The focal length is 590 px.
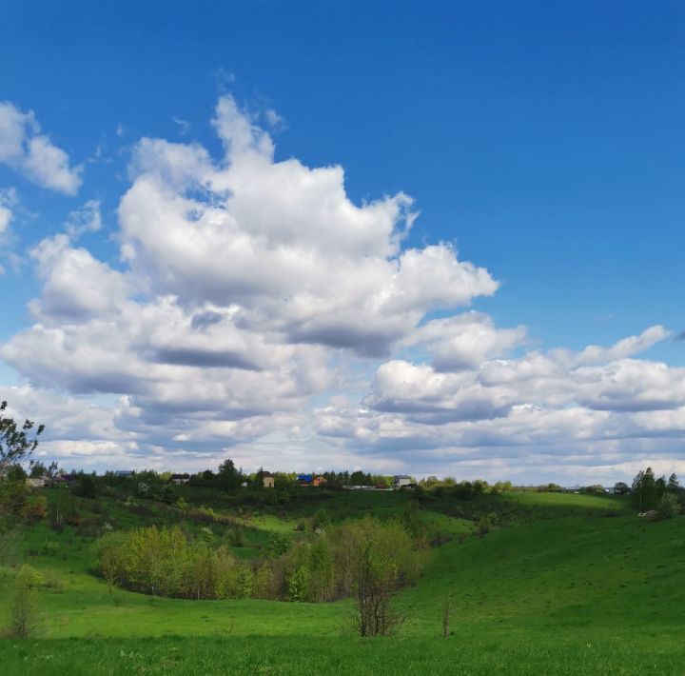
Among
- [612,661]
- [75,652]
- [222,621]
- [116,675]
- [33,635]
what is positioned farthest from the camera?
[222,621]

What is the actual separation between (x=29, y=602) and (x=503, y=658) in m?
42.3

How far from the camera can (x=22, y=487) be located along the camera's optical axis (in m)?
53.4

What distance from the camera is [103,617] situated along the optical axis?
7256 cm

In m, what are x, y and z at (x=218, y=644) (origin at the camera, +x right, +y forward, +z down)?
(-6.66, 31.66, 16.42)

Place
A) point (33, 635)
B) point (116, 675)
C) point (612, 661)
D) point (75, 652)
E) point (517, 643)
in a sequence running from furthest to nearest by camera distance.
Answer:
point (33, 635), point (517, 643), point (75, 652), point (612, 661), point (116, 675)

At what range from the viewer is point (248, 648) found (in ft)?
92.7

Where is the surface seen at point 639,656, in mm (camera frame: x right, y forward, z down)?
(13121, 26031, 14044)

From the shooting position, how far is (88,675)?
753 inches

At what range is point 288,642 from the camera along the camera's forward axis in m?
33.9

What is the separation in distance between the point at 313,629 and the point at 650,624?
1287 inches

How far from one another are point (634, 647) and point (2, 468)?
50768 millimetres

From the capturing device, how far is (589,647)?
2975 centimetres

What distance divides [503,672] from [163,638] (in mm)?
25126

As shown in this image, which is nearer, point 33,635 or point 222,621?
point 33,635

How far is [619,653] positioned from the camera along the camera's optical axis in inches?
1066

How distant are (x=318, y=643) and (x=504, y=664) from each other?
46.2 feet

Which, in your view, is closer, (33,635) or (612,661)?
(612,661)

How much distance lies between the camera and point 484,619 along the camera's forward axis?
68.0m

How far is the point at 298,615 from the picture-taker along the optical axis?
3115 inches

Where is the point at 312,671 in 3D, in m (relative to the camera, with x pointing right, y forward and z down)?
(-0.97, 19.12, 10.81)

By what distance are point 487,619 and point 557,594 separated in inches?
589

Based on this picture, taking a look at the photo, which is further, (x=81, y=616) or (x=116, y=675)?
(x=81, y=616)
